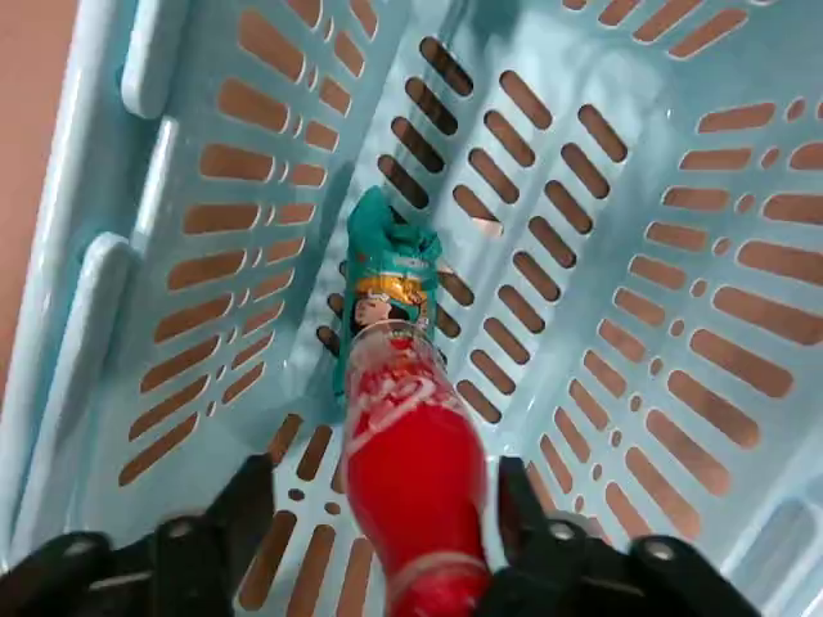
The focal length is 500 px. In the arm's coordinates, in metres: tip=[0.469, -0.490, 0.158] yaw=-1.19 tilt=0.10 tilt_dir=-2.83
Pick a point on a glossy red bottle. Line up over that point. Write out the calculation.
Glossy red bottle: at (412, 489)
Going straight down, the gripper lands at: (387, 477)
Offset right in the picture ≈ 0.009 m
Offset up in the picture ≈ 0.012 m (measured parallel to the ground, though from here the point appears below the landing spot)
Picture right, in the arm's axes = (cos(yaw), sin(yaw)) = (cos(-1.19), sin(-1.19)) = (0.372, -0.928)
Picture up, in the arm's axes = (-sin(yaw), cos(yaw)) = (0.928, 0.372)
Move = offset right · picture right + offset up · picture up = 0.009 · (0.372, -0.928) + 0.012 · (0.928, 0.372) = (0.014, -0.004) m
Target = tip + move = (0.469, -0.490) + (0.014, -0.004) = (0.483, -0.494) m
Distance to move = √(0.014² + (-0.004)²) = 0.015 m
Already lined up (within 0.02 m)? 0.015 < 0.02, so yes
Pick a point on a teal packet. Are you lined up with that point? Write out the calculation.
Teal packet: at (387, 259)
Going straight down, the gripper lands at: (387, 477)
Offset right in the picture ≈ -0.006 m
Offset up in the picture ≈ 0.056 m
Picture right, in the arm's axes = (cos(yaw), sin(yaw)) = (cos(-1.19), sin(-1.19)) = (0.372, -0.928)
Picture up, in the arm's axes = (-sin(yaw), cos(yaw)) = (0.928, 0.372)
Move = offset right · picture right + offset up · picture up = -0.006 · (0.372, -0.928) + 0.056 · (0.928, 0.372) = (0.050, 0.026) m
Target = tip + move = (0.469, -0.490) + (0.050, 0.026) = (0.519, -0.464) m
Distance to move = √(0.050² + 0.026²) = 0.056 m
Lined up (within 0.02 m)? 0.056 ≥ 0.02, so no
